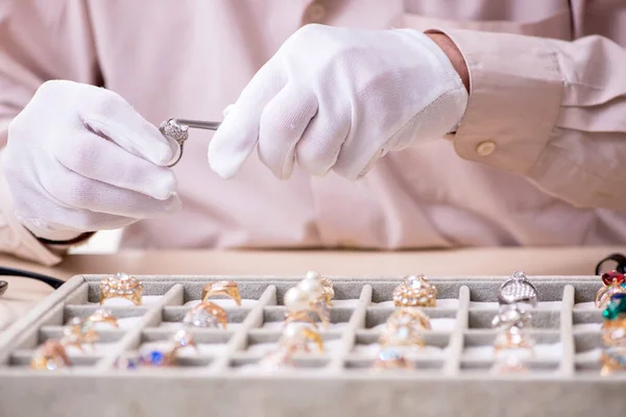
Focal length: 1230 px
Seen from the camera, the ring with clear gemstone at [415, 292] lies at a depth of 55 cm.
Looking at the white glove at [340, 102] and the point at [326, 317], the camera sits closer to the point at [326, 317].
The distance from the camera to the buttoned cuff at [507, 98] is 68 cm.
The point at [577, 341] has a depth from the camera of 50 cm.
The distance between the lens and the point at [160, 281] is 58 cm.
From the look of it, the point at [329, 212] is 77 cm from the camera.
